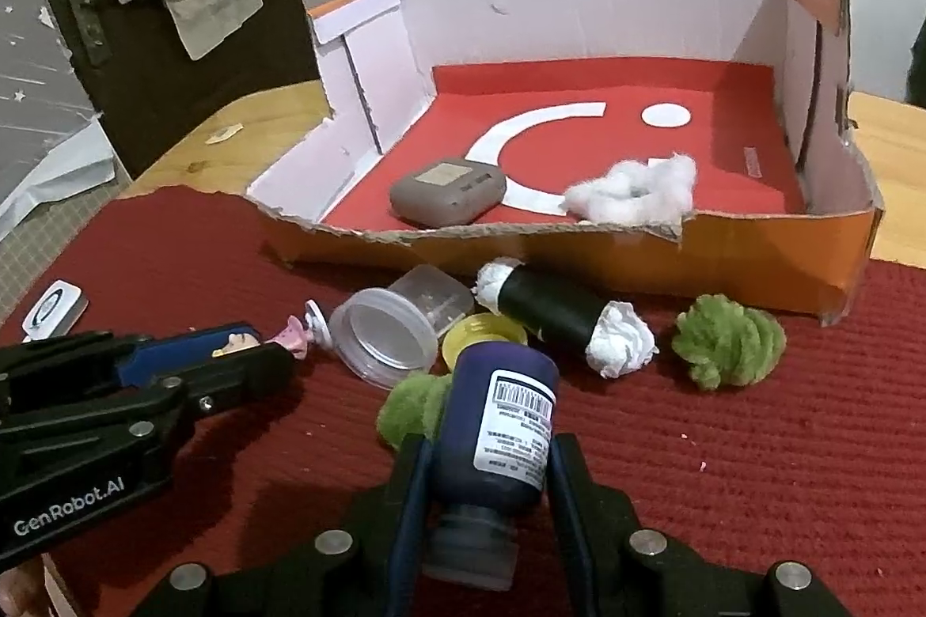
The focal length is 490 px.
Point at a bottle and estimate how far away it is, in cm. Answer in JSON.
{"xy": [496, 421], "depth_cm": 10.6}
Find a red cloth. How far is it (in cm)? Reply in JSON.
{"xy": [878, 421], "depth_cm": 12.8}
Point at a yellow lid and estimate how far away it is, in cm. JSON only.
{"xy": [474, 328], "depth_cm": 17.6}
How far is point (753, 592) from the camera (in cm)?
6.6
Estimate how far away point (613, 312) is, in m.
0.15
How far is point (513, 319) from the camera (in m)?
0.17
